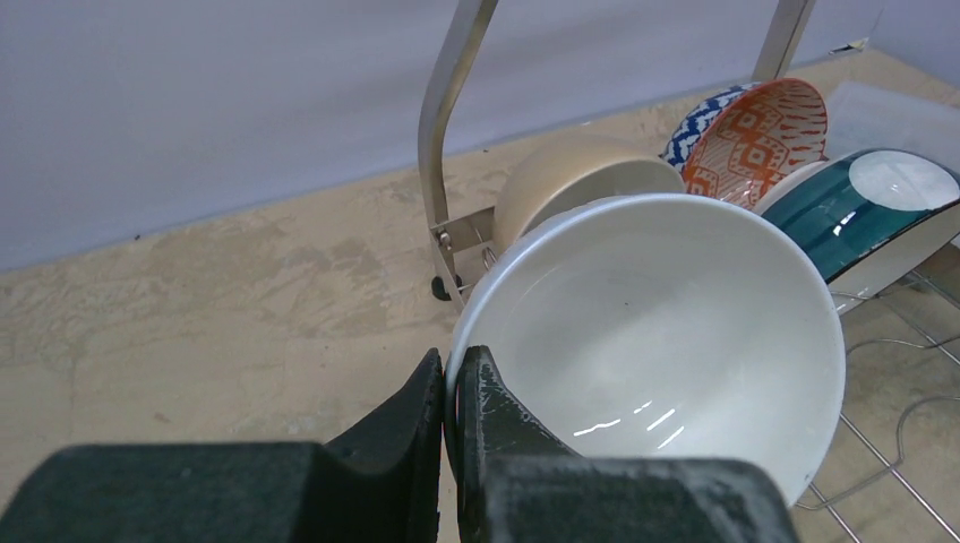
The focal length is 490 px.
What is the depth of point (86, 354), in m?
0.342
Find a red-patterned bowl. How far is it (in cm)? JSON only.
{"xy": [764, 138], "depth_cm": 33.4}
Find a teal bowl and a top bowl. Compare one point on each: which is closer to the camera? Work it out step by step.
Teal bowl: at (868, 215), depth ~ 21.3 cm
Top bowl: at (658, 359), depth ~ 16.8 cm
Depths: 16.8 < 21.3
Answer: top bowl
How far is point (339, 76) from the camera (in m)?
0.416
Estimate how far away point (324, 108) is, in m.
0.429
